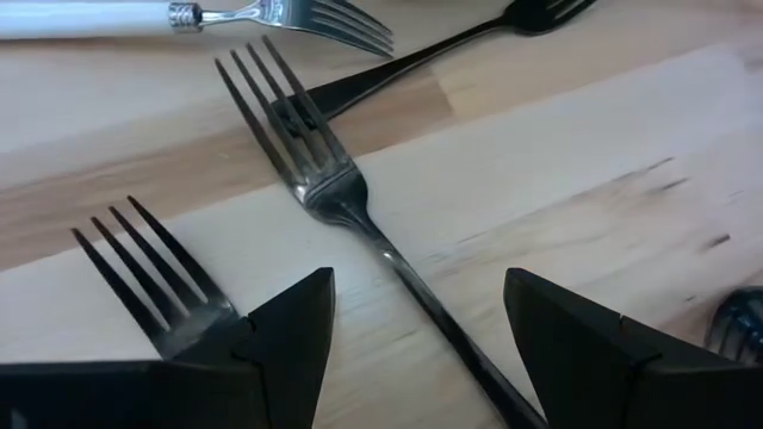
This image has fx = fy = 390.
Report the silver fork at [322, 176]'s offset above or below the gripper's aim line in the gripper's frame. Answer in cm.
Move the gripper 2.2 cm up.

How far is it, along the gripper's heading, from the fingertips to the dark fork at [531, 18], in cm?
The dark fork at [531, 18] is 10.3 cm ahead.

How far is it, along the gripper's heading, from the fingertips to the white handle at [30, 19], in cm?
The white handle at [30, 19] is 5.8 cm ahead.

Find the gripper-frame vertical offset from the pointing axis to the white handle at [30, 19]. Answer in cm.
Move 7.6 cm up.

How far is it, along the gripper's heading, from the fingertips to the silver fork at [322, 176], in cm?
The silver fork at [322, 176] is 3.7 cm ahead.

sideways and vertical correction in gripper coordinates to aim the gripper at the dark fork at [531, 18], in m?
Move 0.057 m to the right and 0.082 m up.

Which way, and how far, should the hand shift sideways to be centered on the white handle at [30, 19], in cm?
It's 13.9 cm to the left.

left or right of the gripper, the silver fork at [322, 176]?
It's left for the silver fork at [322, 176].

